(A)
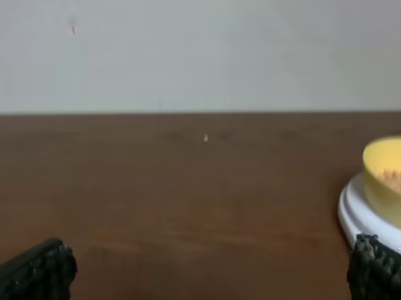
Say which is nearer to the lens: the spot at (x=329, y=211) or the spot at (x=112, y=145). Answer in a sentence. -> From the camera's viewpoint, the closer of the spot at (x=329, y=211) and the spot at (x=112, y=145) is the spot at (x=329, y=211).
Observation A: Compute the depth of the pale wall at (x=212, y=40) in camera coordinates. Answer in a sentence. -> From where the picture was taken, the pale wall at (x=212, y=40) is about 0.543 metres away.
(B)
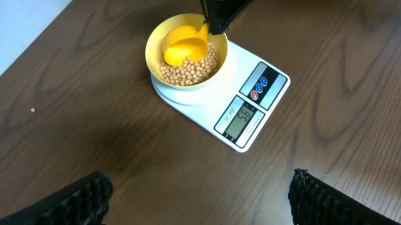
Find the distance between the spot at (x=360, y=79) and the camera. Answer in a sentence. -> The camera sees the spot at (x=360, y=79) at a depth of 0.337 metres.
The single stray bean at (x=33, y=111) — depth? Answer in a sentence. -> The estimated depth of the single stray bean at (x=33, y=111) from the camera is 0.370 metres.
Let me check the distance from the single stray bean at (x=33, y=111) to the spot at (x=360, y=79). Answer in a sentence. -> In the real scene, the single stray bean at (x=33, y=111) and the spot at (x=360, y=79) are separated by 0.578 metres, point to point.
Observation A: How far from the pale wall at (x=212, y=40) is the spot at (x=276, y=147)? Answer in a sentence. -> Between the spot at (x=276, y=147) and the pale wall at (x=212, y=40), the distance is 0.219 metres.
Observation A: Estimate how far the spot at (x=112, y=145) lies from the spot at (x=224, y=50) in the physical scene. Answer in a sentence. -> The segment joining the spot at (x=224, y=50) and the spot at (x=112, y=145) has a length of 0.254 metres.
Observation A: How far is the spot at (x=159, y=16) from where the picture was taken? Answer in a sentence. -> In camera coordinates, the spot at (x=159, y=16) has a depth of 0.523 metres.
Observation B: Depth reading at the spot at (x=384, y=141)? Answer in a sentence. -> The z-distance from the camera to the spot at (x=384, y=141) is 0.304 metres.
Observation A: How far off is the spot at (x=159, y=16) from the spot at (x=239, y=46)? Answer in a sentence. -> Measured point to point, the spot at (x=239, y=46) and the spot at (x=159, y=16) are 0.144 metres apart.
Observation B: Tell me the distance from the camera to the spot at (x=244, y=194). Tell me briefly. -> The camera depth at the spot at (x=244, y=194) is 0.297 metres.
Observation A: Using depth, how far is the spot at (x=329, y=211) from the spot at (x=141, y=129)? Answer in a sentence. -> distance from the spot at (x=329, y=211) to the spot at (x=141, y=129) is roughly 0.334 metres
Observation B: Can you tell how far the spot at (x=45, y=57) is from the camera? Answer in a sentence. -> The spot at (x=45, y=57) appears at a camera distance of 0.405 metres.
